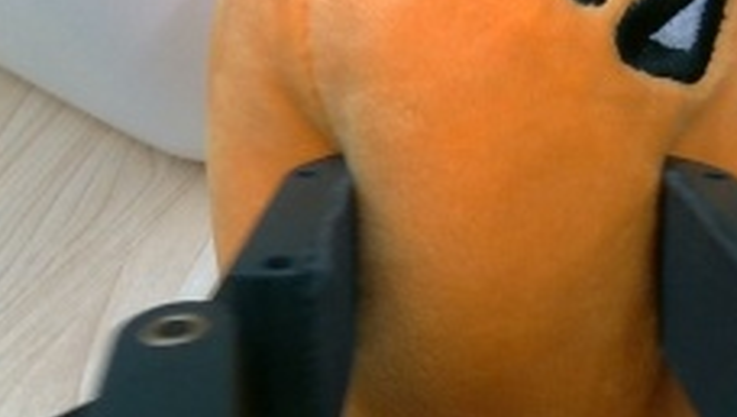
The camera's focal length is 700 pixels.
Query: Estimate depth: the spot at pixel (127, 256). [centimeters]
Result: 23.4
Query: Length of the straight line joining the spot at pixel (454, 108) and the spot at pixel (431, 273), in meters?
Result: 0.021
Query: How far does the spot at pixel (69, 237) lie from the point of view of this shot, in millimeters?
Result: 243
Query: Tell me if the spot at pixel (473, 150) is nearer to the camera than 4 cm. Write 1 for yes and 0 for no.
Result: 0
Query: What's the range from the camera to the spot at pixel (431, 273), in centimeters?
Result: 9.1
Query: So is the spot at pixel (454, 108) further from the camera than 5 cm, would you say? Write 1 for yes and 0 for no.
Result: 1
